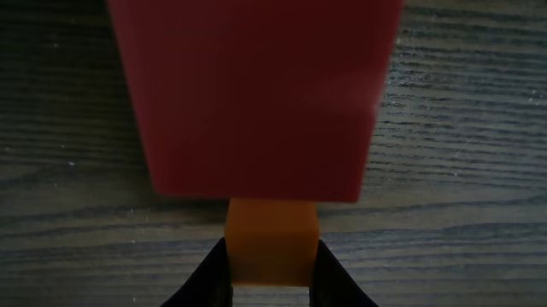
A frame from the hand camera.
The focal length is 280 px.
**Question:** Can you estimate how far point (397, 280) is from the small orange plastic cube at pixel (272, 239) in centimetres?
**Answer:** 7.7 centimetres.

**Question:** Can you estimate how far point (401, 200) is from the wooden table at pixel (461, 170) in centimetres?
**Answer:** 2.2 centimetres.

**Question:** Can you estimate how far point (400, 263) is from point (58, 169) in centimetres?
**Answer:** 13.9 centimetres.

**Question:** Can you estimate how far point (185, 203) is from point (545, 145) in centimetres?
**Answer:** 12.1 centimetres.

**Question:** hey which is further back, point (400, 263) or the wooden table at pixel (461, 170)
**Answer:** Point (400, 263).

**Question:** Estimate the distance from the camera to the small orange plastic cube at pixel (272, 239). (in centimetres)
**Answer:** 7.9 centimetres.

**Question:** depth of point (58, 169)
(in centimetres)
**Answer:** 9.9 centimetres.

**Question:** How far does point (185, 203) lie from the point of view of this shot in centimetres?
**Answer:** 10.5 centimetres.

